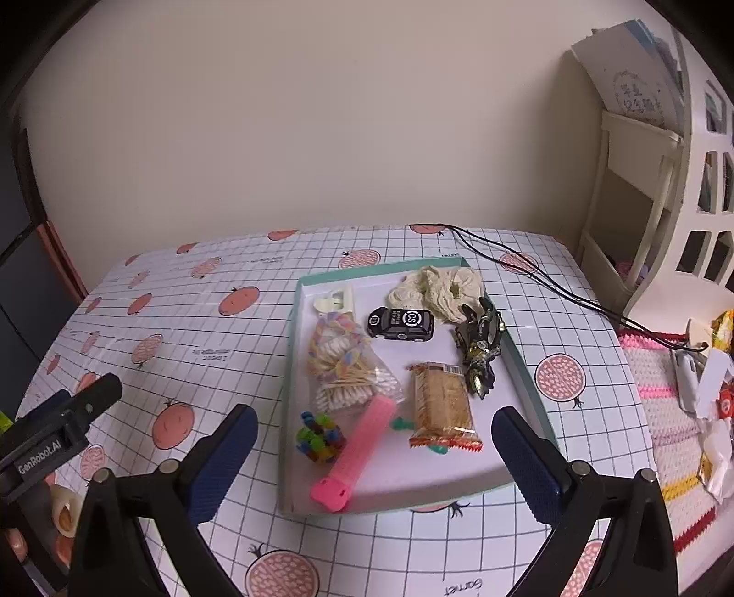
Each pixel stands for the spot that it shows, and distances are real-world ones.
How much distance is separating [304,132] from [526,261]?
1.527 ft

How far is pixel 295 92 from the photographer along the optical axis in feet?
1.25

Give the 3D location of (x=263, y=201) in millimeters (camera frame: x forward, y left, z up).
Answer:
(542, 236, 267)

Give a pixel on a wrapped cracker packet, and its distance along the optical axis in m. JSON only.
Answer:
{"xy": [442, 403], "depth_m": 0.211}

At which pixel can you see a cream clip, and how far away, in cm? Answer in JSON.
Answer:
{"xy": [336, 301], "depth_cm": 33.7}

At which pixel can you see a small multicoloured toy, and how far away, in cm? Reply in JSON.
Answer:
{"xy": [319, 439], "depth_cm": 20.5}

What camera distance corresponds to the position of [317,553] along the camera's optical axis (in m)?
0.17

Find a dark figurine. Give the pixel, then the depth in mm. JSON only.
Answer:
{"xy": [478, 348], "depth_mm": 259}

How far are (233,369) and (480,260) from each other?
1.281ft

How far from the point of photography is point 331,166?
0.48 m

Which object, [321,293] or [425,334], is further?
[321,293]

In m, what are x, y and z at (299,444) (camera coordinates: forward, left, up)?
(0.205, 0.058, -0.095)

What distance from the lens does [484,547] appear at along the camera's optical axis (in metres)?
0.16

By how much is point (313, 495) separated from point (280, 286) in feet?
1.04

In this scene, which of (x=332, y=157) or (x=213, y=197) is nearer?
(x=332, y=157)

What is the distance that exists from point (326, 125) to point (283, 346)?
409mm

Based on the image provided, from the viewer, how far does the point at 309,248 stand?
488 millimetres

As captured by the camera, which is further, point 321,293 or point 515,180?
point 515,180

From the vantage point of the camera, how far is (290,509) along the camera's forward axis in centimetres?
19.8

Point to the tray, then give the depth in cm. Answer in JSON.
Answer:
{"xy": [292, 367], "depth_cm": 29.7}

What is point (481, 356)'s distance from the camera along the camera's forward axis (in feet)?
0.85

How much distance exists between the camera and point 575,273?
376 mm

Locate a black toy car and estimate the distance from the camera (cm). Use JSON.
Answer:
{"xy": [402, 324], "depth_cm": 29.2}
